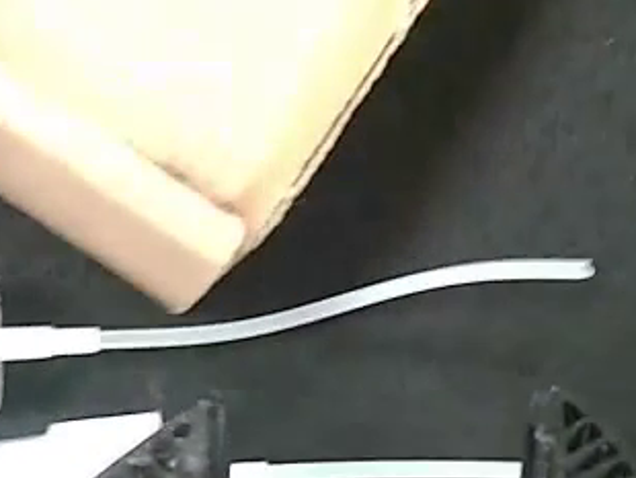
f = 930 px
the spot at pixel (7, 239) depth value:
16.9 cm
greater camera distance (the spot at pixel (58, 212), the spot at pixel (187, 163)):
The spot at pixel (187, 163)
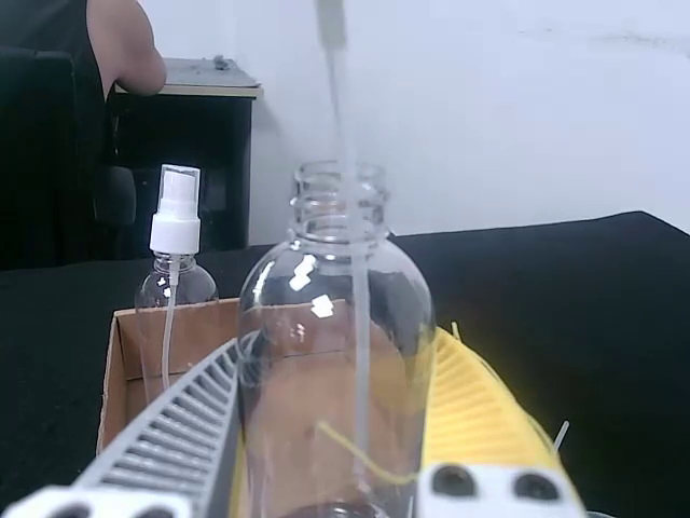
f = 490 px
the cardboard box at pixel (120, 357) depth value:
30.9 cm
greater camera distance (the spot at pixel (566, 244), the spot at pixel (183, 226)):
The spot at pixel (566, 244)
